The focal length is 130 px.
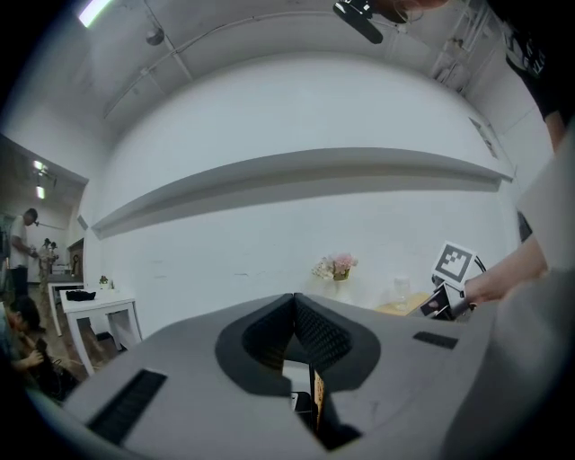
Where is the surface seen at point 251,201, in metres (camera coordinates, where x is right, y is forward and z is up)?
(-0.199, 0.681, 0.139)

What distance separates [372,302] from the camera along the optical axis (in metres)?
0.540

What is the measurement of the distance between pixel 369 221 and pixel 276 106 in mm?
783

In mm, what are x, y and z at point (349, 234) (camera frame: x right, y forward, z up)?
(279, 604, -30)

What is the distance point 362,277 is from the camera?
1.857 feet

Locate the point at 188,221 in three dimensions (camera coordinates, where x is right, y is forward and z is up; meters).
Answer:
(-0.608, 0.705, 0.042)

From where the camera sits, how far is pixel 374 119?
20.51 inches

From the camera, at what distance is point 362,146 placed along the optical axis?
501 mm

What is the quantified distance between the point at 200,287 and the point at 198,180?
57.8 centimetres

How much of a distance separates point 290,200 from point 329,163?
0.884 feet

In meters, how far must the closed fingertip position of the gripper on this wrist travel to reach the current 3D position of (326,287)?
0.539

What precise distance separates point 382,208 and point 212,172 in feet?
2.829

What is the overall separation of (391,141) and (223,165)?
80.3cm

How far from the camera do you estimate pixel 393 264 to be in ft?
1.831

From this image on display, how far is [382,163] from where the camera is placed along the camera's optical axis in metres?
0.611

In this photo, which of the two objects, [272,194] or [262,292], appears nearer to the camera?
[262,292]

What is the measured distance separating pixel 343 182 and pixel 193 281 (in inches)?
38.31

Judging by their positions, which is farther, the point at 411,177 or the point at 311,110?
the point at 411,177

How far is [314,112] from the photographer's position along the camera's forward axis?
21.88 inches

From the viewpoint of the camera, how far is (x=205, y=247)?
0.666m

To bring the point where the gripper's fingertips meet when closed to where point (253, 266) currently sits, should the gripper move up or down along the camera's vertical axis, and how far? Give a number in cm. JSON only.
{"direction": "down", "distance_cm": 12.8}

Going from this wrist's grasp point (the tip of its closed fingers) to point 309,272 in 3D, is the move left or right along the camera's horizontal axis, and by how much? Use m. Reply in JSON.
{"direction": "right", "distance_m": 0.083}

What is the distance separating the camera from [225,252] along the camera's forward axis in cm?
65.0

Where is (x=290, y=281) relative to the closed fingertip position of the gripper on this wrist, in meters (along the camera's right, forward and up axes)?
(-0.003, 0.486, -0.190)

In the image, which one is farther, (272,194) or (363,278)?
(272,194)
